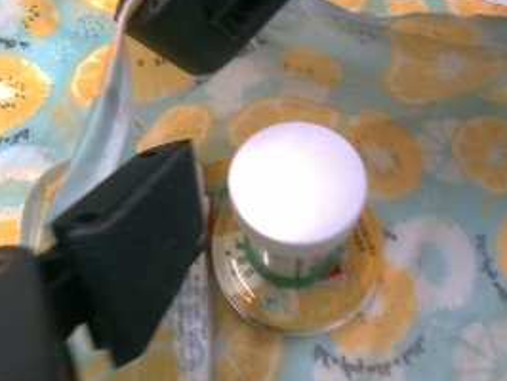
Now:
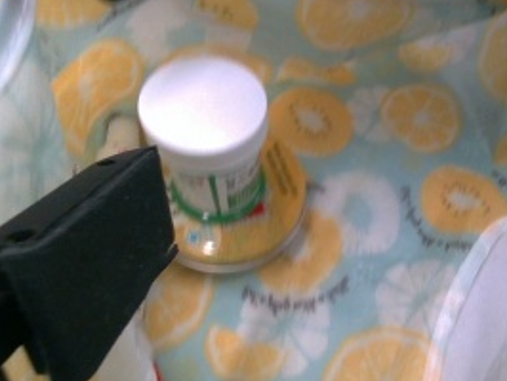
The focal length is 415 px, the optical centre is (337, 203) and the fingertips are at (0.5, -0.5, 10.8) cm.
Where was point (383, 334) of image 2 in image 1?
out of view
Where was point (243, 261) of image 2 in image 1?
[320, 327]
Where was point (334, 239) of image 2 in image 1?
[408, 293]
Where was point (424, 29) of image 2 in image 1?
out of view
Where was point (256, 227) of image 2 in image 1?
[333, 290]
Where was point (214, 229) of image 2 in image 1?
[290, 293]
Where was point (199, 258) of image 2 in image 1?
[274, 320]
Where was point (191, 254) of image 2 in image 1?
[266, 316]
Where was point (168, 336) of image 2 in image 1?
out of view
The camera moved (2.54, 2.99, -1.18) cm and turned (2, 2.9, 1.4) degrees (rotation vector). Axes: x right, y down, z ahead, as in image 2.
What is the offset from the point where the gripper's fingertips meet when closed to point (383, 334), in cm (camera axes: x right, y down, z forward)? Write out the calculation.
Same point in image 1: out of view, so can't triangulate
Estimated depth ≈ 18.3 cm
Right of the camera = (x - centre x) · depth / focal length = (383 - 337) · 18.3 / 415 = 2.0 cm
Down from the camera = (y - centre y) · depth / focal length = (334 - 203) · 18.3 / 415 = 5.8 cm
From the fingertips = (right, down, depth) - fingertips = (2.0, 5.8, 18.3) - (0.5, -0.5, 10.8) = (1.5, 6.3, 7.5) cm
Is that point where the fingertips would close? no
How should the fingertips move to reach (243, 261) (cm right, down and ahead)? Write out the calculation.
Same point in image 1: (320, 327)
Lens distortion: small
With the camera's turn undone = (320, 327) rotated by (-2, -2.9, -1.4) degrees = (302, 344)
Shift in y = 344 - 261 = 83 px
Pixels from centre = 344 - 203 = 141 px
Depth = (focal length · move down - pixels from centre · move ahead) / shift = (415 · 2.99 - 141 · (-1.18)) / 83 = (1240.85 - (-166.38)) / 83 = 1407.23 / 83 = 17.0 cm
Right of the camera = (x - centre x) · depth / focal length = (243 - 337) · 17.0 / 415 = -3.9 cm
Down from the camera = (y - centre y) · depth / focal length = (261 - 203) · 17.0 / 415 = 2.4 cm
From the fingertips = (right, down, depth) - fingertips = (-3.9, 2.4, 17.0) - (0.5, -0.5, 10.8) = (-4.4, 2.9, 6.2) cm
Is that point where the fingertips would close? no
